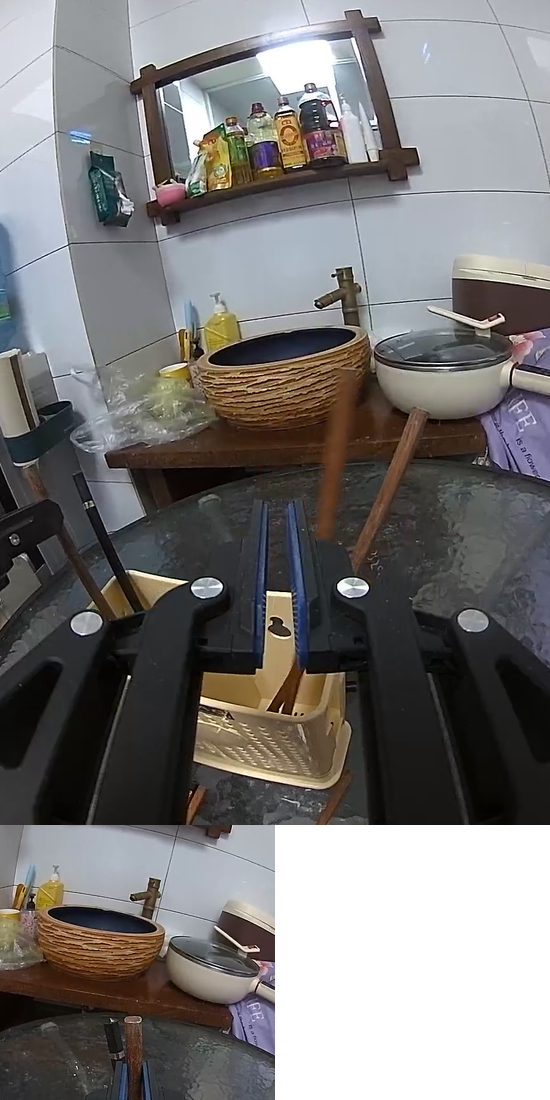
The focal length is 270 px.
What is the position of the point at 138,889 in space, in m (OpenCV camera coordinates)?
(0.004, -0.287, 1.048)

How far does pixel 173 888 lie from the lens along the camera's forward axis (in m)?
1.05

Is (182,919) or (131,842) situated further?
(182,919)

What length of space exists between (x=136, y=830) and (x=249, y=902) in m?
0.55

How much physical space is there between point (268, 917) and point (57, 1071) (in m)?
0.87

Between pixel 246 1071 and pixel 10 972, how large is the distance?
2.050 ft

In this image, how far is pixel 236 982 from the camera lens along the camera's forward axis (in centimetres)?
69.4

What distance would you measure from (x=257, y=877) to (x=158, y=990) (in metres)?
0.70

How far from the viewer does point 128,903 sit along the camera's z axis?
1.06 metres

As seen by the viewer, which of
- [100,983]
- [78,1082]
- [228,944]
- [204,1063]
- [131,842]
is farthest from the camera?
[131,842]

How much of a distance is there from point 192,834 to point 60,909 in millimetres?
585

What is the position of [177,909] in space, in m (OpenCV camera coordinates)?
(0.160, -0.216, 1.084)

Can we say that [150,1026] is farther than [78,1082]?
Yes

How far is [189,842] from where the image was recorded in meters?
0.99

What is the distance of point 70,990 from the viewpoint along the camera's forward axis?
0.66m

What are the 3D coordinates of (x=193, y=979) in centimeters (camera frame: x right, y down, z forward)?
(14.8, 4.5, 72.0)

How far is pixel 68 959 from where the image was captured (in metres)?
0.69

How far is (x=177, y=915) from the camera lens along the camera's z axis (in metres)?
1.09

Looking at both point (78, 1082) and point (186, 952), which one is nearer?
point (78, 1082)

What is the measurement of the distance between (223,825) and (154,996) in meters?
0.72

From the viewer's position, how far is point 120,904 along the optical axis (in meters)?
1.06

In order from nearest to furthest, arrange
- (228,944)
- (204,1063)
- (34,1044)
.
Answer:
(34,1044), (204,1063), (228,944)

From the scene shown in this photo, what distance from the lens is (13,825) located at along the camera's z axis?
83.7cm
